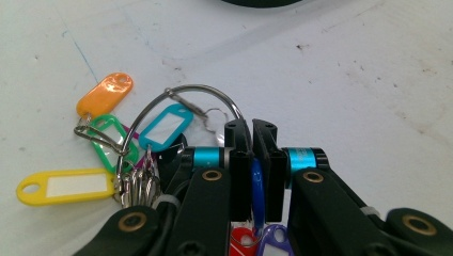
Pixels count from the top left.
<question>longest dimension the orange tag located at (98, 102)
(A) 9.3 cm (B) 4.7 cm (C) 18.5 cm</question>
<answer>B</answer>
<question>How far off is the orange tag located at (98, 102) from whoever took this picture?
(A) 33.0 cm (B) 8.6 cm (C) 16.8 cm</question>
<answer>C</answer>
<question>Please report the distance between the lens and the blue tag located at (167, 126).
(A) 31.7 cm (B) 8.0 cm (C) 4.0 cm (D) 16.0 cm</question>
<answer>D</answer>
